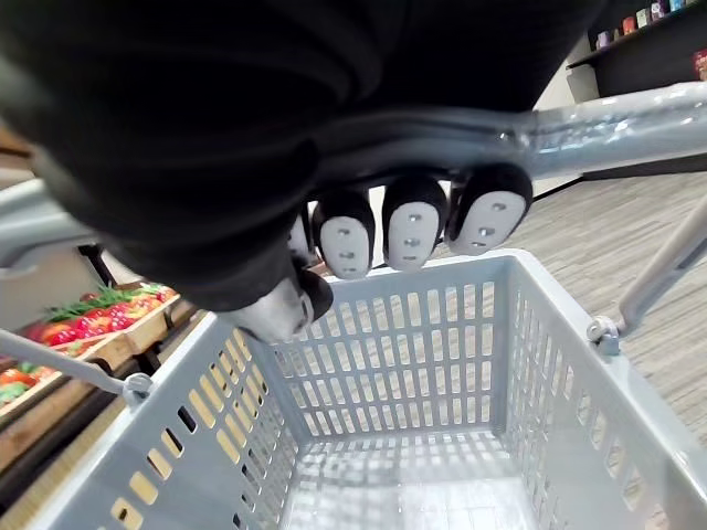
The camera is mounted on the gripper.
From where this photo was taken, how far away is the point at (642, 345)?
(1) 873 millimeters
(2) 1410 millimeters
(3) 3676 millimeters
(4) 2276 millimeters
(1)
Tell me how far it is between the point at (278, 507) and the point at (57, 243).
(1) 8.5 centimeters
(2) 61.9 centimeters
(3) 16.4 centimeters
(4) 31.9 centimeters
(4)
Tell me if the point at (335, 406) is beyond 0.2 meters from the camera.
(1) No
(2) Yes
(2)
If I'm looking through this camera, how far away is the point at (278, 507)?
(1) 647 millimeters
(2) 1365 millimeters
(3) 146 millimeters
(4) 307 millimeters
(4)
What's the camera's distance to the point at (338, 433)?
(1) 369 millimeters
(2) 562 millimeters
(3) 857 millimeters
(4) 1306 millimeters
(1)
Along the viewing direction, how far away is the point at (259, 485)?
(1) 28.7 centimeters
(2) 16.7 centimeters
(1)
